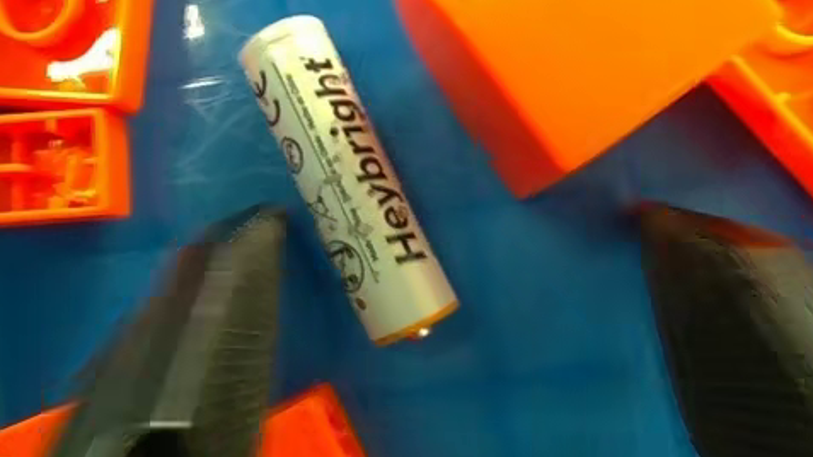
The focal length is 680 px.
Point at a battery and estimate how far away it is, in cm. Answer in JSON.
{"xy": [396, 285], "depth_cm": 9.2}
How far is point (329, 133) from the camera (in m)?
0.096
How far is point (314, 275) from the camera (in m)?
0.107
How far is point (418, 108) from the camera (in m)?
0.110
